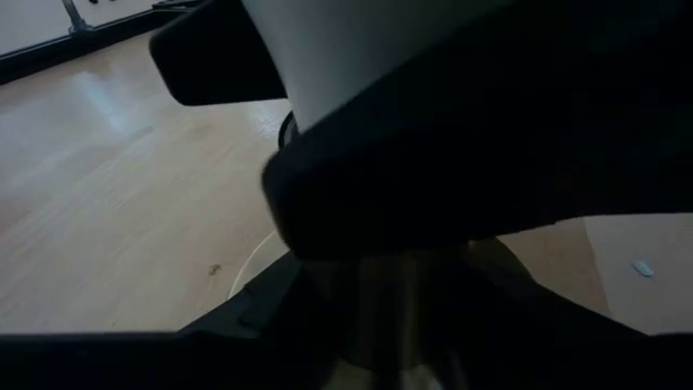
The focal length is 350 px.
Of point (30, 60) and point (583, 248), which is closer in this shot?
point (583, 248)

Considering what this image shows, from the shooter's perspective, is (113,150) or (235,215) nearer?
(235,215)

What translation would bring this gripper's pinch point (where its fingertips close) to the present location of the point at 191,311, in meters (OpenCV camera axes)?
(-0.070, 0.024, 0.023)

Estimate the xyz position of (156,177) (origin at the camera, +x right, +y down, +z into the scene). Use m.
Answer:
(-0.111, -0.012, 0.201)

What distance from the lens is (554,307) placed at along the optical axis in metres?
0.066

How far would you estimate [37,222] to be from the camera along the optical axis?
0.179m

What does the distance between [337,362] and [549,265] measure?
94 mm

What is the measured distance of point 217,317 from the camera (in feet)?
0.201

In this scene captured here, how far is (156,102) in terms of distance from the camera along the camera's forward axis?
0.923 ft

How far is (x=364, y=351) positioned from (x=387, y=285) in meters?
0.027

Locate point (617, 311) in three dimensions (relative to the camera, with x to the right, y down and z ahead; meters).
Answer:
(0.094, 0.040, 0.121)

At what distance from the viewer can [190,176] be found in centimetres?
20.0

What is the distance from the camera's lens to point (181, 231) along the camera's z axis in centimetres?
16.7

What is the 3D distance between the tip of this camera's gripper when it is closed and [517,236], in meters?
0.074

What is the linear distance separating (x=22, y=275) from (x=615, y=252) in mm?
253

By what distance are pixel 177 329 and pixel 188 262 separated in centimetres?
3.4

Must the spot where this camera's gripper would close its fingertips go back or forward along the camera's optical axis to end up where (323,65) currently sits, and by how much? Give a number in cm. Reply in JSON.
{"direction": "back", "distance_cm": 5.4}

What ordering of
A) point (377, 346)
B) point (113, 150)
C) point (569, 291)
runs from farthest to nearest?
point (113, 150) > point (569, 291) > point (377, 346)

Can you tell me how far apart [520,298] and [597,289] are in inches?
3.25

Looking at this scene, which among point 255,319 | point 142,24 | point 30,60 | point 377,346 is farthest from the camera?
point 142,24

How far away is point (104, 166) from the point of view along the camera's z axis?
214 mm

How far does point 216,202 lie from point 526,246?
14.9cm

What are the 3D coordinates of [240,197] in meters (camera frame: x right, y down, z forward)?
(-0.056, 0.000, 0.183)

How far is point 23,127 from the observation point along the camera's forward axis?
26.1 centimetres

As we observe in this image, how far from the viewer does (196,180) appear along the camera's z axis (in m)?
0.196

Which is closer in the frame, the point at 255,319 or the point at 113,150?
the point at 255,319

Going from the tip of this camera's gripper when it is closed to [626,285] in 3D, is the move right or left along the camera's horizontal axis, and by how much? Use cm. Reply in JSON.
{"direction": "right", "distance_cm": 9.3}
